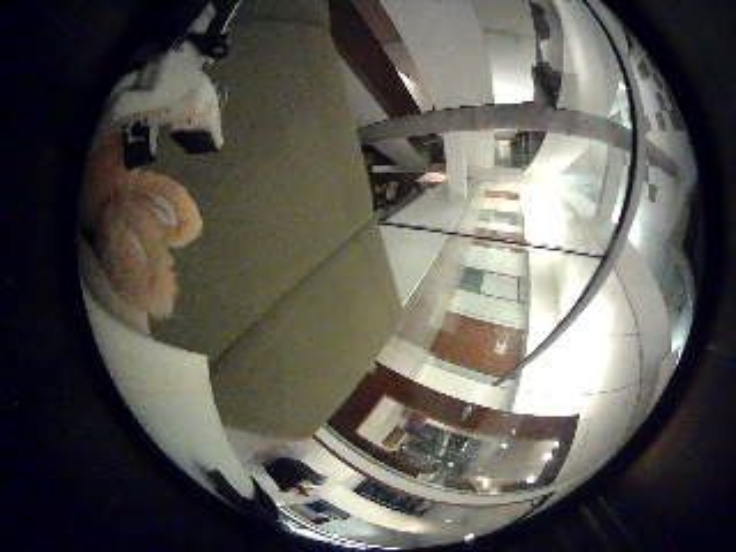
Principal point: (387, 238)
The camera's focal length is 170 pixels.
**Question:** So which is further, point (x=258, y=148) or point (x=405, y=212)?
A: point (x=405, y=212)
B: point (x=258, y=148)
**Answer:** A

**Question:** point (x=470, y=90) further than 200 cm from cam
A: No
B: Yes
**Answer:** B

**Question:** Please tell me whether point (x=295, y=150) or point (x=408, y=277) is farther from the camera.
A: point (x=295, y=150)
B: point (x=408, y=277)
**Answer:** B

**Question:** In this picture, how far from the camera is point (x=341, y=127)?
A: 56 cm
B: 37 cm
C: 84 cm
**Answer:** B

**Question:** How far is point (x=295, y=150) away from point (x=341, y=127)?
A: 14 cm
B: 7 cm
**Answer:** A

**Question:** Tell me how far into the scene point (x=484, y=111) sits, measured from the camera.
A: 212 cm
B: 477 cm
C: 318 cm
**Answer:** C

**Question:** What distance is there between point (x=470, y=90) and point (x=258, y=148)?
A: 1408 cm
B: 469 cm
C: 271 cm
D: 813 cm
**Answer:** B

